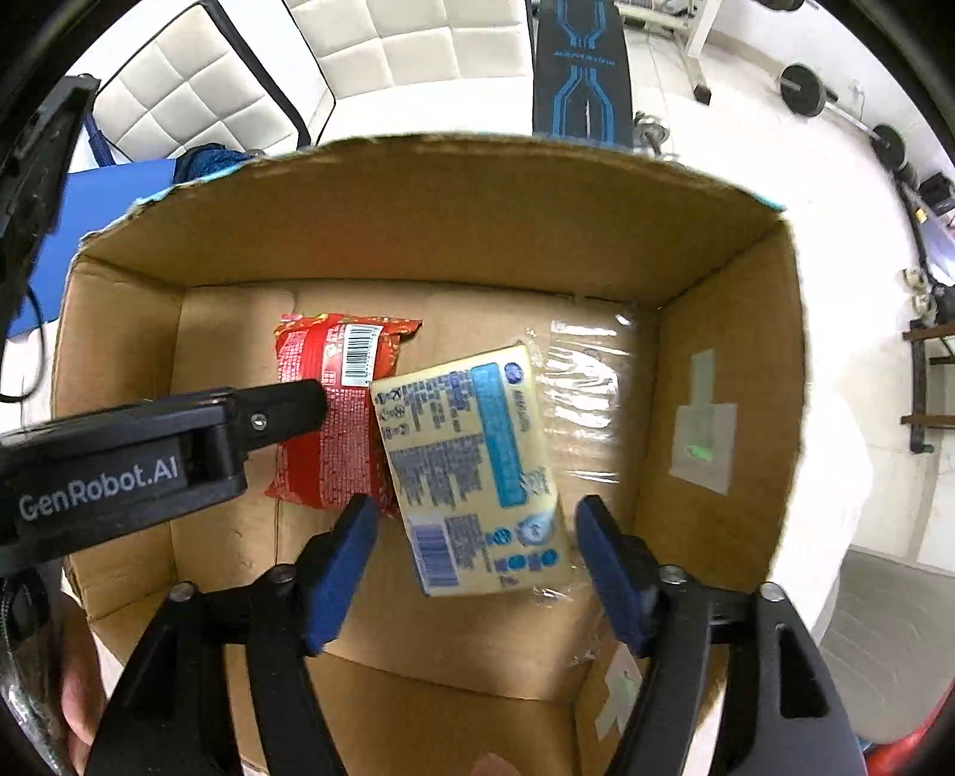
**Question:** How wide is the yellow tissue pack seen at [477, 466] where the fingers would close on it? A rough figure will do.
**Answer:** Approximately 6 cm.

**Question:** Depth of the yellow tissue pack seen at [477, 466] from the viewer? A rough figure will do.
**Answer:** Approximately 14 cm.

